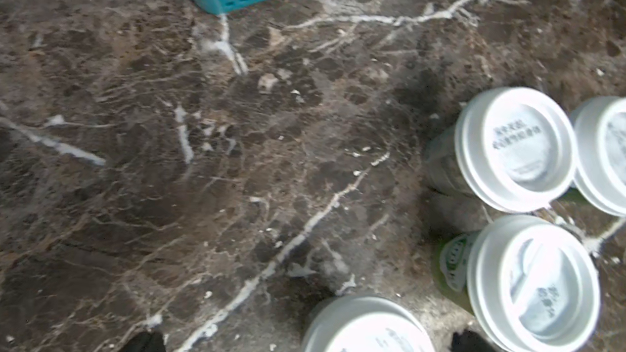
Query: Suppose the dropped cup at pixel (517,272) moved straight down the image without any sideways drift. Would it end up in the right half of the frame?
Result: Yes.
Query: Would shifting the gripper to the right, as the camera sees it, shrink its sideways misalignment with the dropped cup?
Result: Yes.
